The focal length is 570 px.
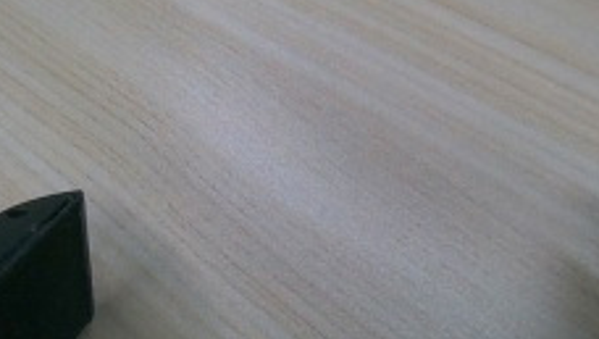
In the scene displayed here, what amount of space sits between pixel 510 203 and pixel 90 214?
0.080 metres

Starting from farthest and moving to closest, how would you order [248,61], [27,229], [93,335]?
1. [248,61]
2. [93,335]
3. [27,229]

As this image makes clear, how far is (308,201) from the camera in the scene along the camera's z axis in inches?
4.31

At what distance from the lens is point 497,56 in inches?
4.97

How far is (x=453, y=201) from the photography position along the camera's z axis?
110 millimetres

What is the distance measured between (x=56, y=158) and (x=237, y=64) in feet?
0.139

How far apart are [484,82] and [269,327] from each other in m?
0.069

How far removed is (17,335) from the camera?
62mm

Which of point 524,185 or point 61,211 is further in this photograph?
point 524,185

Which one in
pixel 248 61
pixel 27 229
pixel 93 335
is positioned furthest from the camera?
pixel 248 61

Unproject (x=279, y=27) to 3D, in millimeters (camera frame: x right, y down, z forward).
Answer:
(-5, -32, 129)

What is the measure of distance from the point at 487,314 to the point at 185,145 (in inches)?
2.57

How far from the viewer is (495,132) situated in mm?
117

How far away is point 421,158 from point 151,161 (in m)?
0.054

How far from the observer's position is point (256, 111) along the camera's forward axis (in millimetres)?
119

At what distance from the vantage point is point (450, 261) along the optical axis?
104mm

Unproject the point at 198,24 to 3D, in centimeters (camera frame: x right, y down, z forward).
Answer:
(-2.3, -3.3, 13.0)

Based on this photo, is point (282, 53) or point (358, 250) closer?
point (358, 250)

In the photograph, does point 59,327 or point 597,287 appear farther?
point 597,287

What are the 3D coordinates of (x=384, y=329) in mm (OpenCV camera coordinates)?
(15, 28, 99)

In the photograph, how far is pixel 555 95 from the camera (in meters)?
0.122

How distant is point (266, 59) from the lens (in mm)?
125

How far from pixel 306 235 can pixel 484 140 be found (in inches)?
1.65
